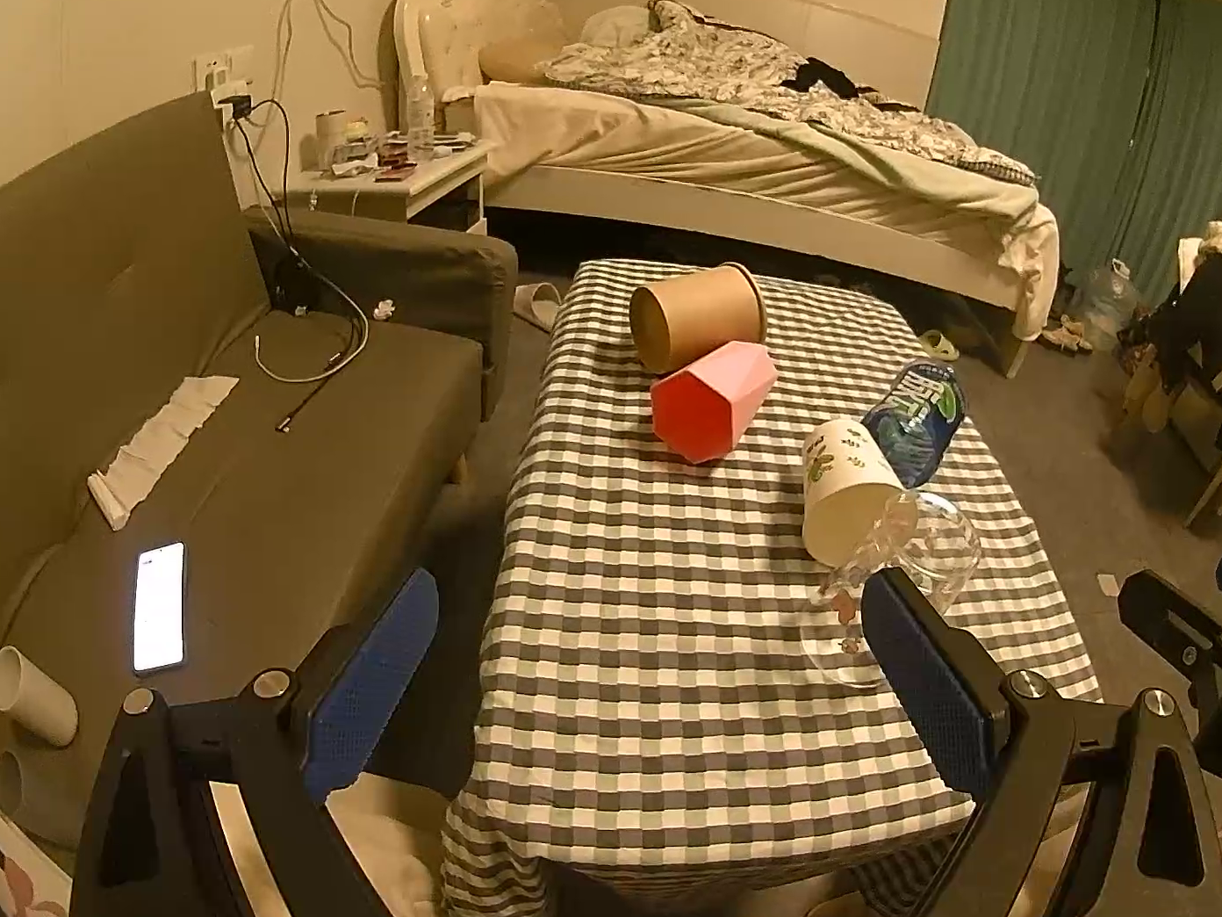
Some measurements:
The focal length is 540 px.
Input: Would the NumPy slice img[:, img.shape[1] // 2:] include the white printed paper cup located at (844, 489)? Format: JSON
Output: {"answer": "yes"}
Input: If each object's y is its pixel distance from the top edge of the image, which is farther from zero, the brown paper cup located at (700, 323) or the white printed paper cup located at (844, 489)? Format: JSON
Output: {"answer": "the white printed paper cup"}
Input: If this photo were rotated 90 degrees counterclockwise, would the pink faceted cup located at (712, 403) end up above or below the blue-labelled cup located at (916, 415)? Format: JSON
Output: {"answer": "below"}
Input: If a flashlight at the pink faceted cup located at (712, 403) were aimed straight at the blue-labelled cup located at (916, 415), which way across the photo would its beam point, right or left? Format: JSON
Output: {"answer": "right"}
